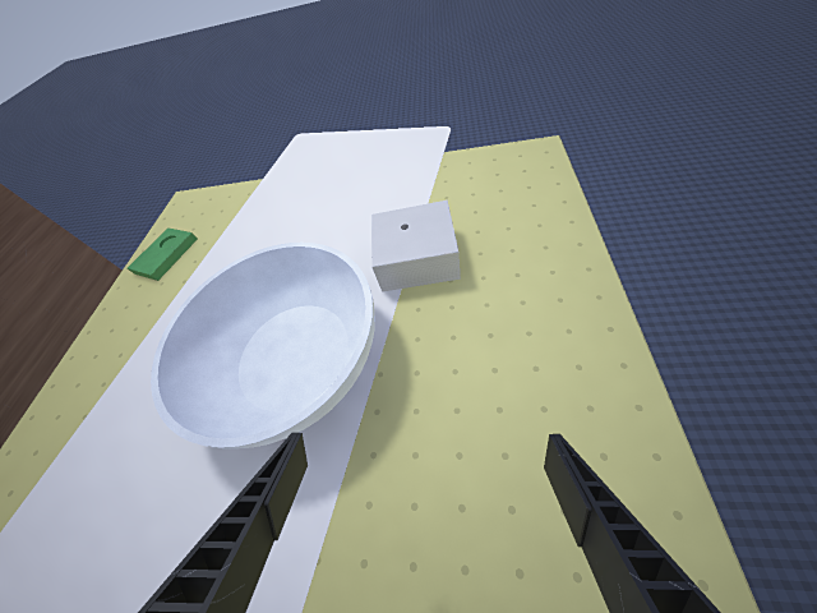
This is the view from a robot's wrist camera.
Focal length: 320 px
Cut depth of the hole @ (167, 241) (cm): 0.3 centimeters
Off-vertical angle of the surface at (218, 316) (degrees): 31 deg
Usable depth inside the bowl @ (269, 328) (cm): 4.6 centimeters
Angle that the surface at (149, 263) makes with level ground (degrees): 1 deg
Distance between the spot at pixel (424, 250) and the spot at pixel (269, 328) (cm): 15.0 centimeters
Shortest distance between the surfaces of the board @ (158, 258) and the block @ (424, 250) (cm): 23.1 centimeters
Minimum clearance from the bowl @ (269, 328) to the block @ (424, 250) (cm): 1.4 centimeters
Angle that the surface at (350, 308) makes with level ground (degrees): 45 deg
